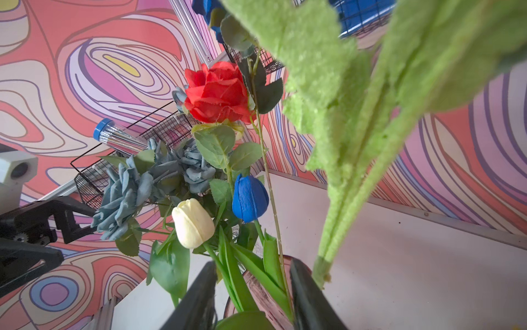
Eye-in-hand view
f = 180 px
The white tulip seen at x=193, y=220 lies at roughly 17.6 centimeters from the camera.
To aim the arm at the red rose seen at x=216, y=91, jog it 3.8 centimeters to the left and 6.7 centimeters up.
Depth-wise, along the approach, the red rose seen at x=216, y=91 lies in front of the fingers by 12.8 centimeters.
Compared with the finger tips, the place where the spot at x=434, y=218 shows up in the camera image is higher.
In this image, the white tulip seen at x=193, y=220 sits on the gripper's left.
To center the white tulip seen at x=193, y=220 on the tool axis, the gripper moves 6.0 centimeters to the left and 3.5 centimeters down.
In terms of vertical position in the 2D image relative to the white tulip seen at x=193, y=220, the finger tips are further down.
